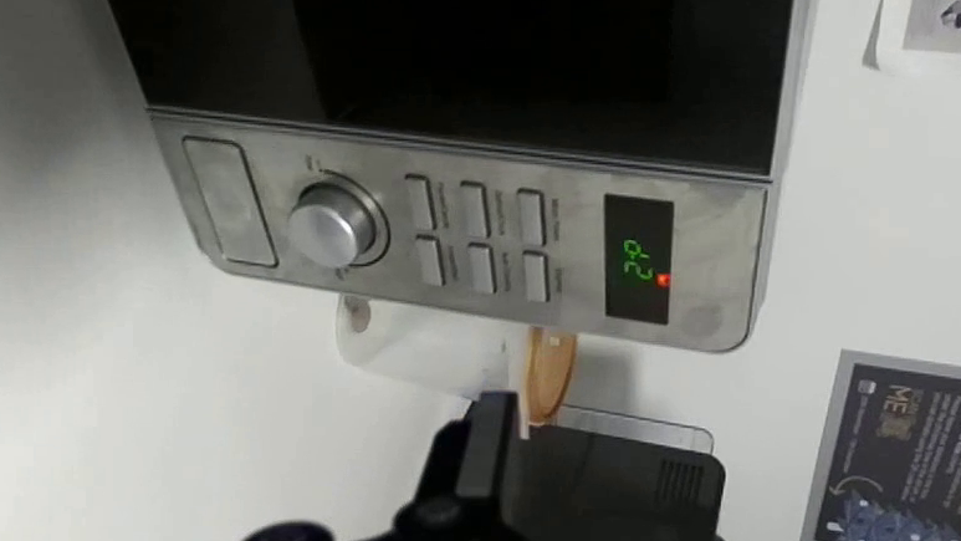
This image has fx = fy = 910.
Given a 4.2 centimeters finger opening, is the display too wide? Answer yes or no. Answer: no
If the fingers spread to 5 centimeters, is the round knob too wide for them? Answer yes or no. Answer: no
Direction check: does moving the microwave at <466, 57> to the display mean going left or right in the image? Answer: right
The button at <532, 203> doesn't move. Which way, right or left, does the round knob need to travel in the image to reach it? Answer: right
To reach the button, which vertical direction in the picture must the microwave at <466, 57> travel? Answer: down
